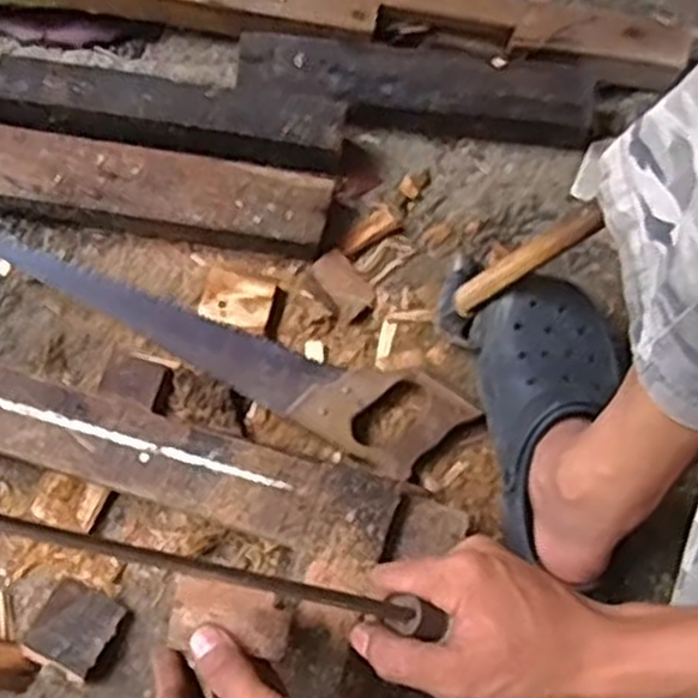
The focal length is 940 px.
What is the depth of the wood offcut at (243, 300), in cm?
81.5
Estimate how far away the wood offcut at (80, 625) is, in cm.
77.0
